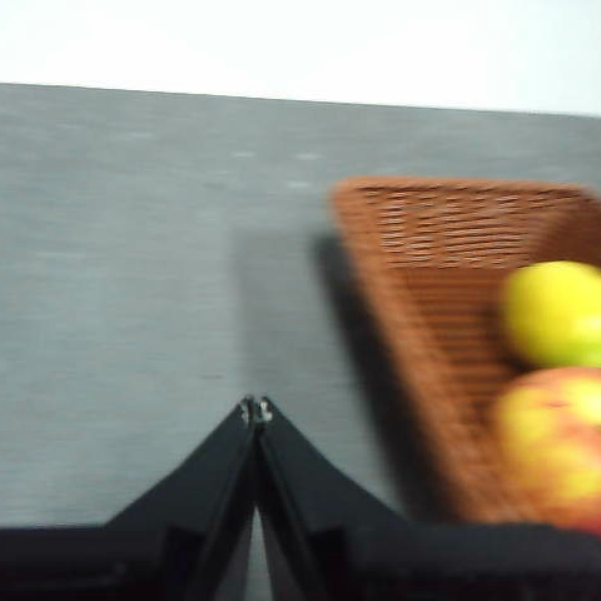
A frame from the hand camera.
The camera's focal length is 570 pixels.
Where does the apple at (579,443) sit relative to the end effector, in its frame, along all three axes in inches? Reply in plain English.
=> The fingertips will meet the apple at (579,443) after a gripper-frame move of 5 inches to the right, 2 inches down and 3 inches forward.
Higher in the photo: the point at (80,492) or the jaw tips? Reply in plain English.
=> In the photo, the jaw tips appear higher than the point at (80,492).
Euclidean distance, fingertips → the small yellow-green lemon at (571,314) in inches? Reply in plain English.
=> Right now, the small yellow-green lemon at (571,314) is 8 inches from the gripper tips.
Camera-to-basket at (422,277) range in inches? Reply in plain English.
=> Relative to the camera, the basket at (422,277) sits at a depth of 15 inches.
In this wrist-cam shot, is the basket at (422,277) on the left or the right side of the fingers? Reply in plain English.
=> Relative to the end effector, the basket at (422,277) falls on the right.
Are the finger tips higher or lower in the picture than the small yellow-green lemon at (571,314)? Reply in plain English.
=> The finger tips are lower in the picture.
